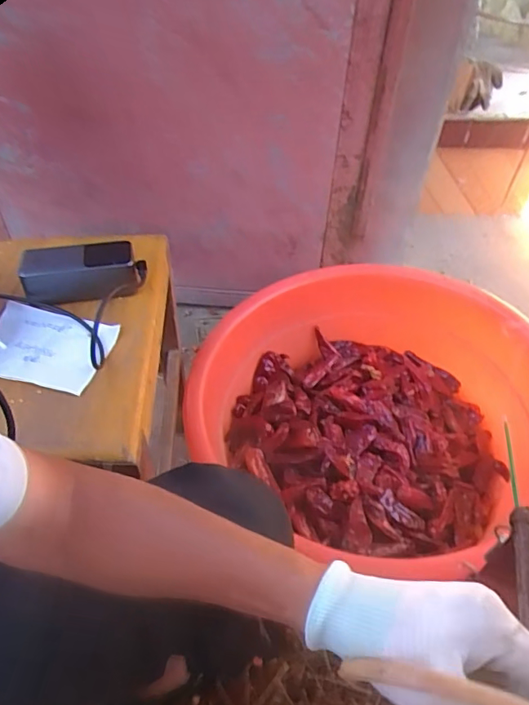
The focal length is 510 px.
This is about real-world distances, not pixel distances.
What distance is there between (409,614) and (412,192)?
0.94 m

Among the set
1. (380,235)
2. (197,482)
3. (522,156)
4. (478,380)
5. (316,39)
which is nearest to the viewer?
(197,482)

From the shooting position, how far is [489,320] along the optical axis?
883 millimetres

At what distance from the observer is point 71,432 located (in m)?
0.49

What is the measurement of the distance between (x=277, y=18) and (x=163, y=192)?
1.168ft

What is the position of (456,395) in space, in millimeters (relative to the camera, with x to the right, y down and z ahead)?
(364, 81, 964)

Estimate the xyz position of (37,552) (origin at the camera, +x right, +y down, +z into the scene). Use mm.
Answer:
(-160, 141, 358)

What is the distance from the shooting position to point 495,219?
4.459 ft

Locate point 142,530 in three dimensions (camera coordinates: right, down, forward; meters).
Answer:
(-0.084, 0.123, 0.351)

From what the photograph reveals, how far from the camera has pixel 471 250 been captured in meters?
1.31

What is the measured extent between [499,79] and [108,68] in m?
0.81

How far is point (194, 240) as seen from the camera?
104.6cm

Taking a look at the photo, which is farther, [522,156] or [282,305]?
[522,156]

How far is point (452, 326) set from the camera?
3.021 ft

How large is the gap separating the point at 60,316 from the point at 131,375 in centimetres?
12.4

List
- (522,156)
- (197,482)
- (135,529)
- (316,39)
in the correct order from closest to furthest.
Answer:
(135,529) < (197,482) < (316,39) < (522,156)

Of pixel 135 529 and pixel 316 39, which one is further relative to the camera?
pixel 316 39

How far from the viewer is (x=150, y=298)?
0.63m

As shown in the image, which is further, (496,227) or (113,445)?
(496,227)

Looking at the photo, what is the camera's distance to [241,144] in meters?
0.91

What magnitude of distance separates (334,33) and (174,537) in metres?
0.76

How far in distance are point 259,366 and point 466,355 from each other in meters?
0.38

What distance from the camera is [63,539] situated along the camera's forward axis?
13.90 inches
